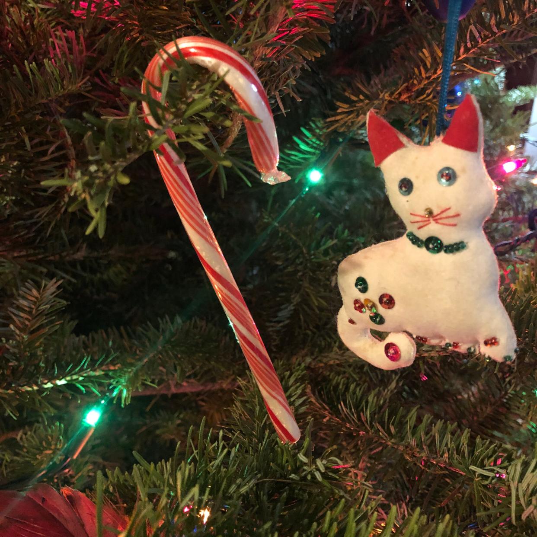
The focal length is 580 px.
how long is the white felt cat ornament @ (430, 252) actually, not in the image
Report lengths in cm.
10.0 centimeters
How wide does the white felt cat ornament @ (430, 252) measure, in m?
0.054 meters
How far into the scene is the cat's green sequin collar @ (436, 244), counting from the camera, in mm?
210 millimeters
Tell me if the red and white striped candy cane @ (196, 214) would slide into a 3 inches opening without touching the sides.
yes
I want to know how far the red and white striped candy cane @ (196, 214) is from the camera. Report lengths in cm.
21.1 centimeters
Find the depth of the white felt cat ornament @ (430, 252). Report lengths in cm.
21.2 centimeters
